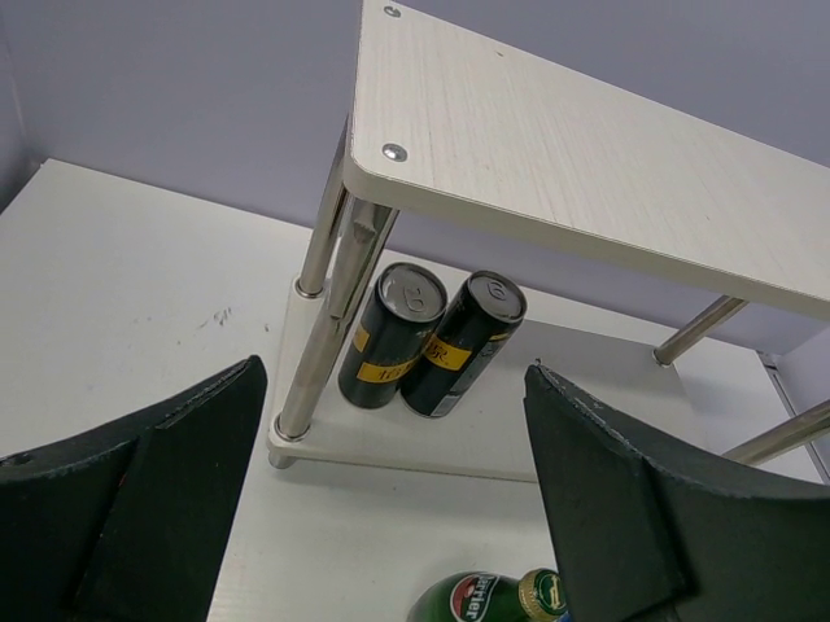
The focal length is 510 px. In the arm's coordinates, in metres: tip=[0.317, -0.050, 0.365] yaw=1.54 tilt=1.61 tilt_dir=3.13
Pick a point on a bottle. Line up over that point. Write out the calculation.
Bottle: pixel (468, 596)
Spot straight below the gripper: (249, 616)
Error right in the picture ≈ 0.136 m
Error up in the picture ≈ 0.004 m
Picture right, in the arm's axes = (cos(yaw), sin(yaw)) = (cos(1.54), sin(1.54)) = (0.031, 1.000)
Picture up, in the arm's axes = (-sin(yaw), cos(yaw)) = (-1.000, 0.031)
Move = error right · picture right + error up · picture up = 0.136 · (0.031, 1.000) + 0.004 · (-1.000, 0.031) = (0.000, 0.136) m
Target = tip + move = (0.317, -0.050) + (0.000, 0.136) = (0.317, 0.086) m
Length of the move = √(0.000² + 0.136²) = 0.136 m
Lined up already (within 0.02 m)? 0.136 ≥ 0.02, so no
